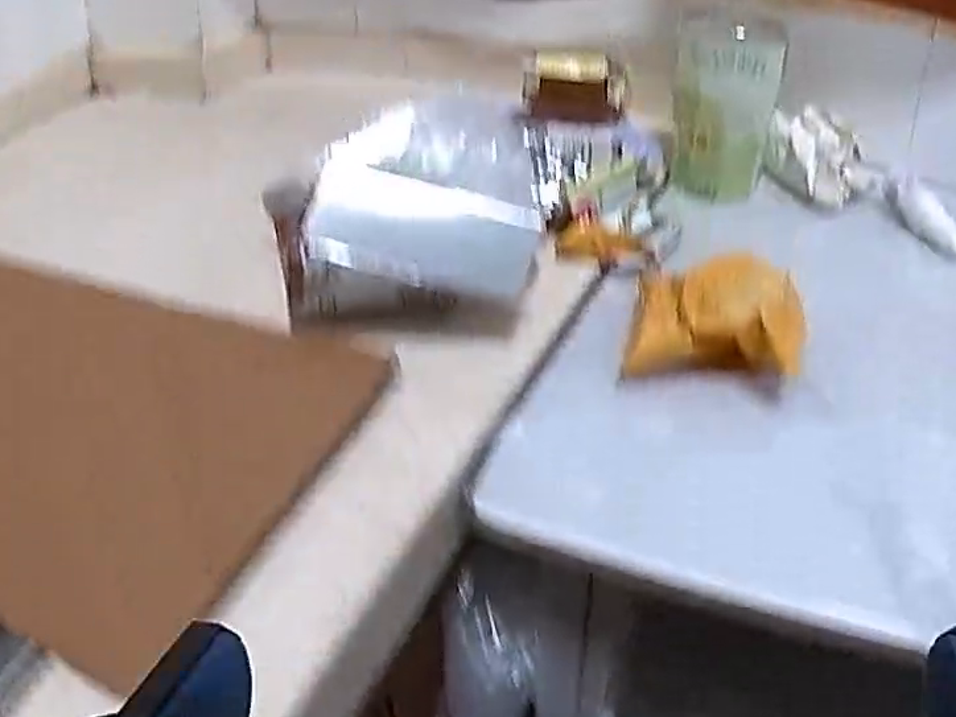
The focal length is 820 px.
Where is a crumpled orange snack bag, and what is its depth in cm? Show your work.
Position in the image: (715, 316)
Opposite edges: (633, 316), (804, 316)
Apparent size = 804 - 633 = 171 px
Actual size ≈ 7.2 cm
Distance = focal length × actual size / apparent size = 820 × 7.2 / 171 = 34.5 cm
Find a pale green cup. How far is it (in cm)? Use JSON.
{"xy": [728, 101], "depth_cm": 43.0}
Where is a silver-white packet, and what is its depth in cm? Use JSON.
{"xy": [408, 244], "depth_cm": 30.5}
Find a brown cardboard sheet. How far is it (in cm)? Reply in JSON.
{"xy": [52, 420], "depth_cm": 27.8}
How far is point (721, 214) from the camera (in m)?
0.462
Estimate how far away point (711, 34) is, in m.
0.414
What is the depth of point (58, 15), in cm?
57.1
